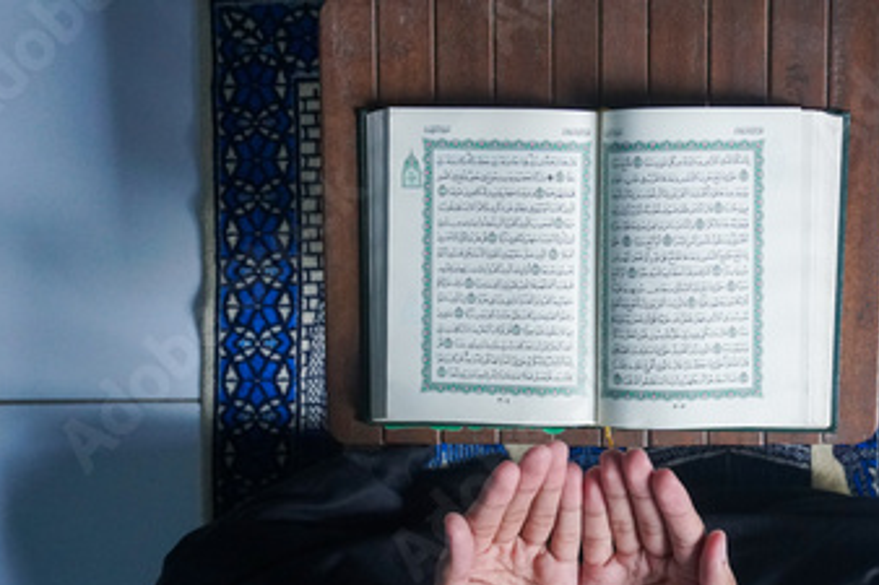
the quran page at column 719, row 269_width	6 inches
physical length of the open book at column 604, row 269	13 inches
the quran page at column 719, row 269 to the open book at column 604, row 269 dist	3 inches
